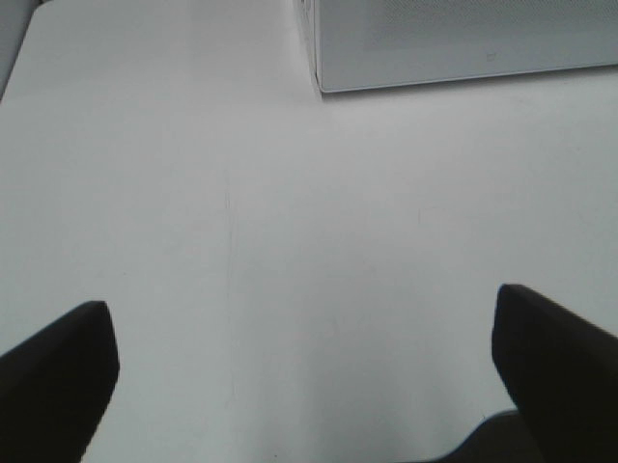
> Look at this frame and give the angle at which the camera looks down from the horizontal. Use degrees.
57°
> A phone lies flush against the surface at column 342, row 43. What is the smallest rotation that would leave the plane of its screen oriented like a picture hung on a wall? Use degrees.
3°
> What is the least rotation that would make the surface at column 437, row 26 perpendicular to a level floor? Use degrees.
4°
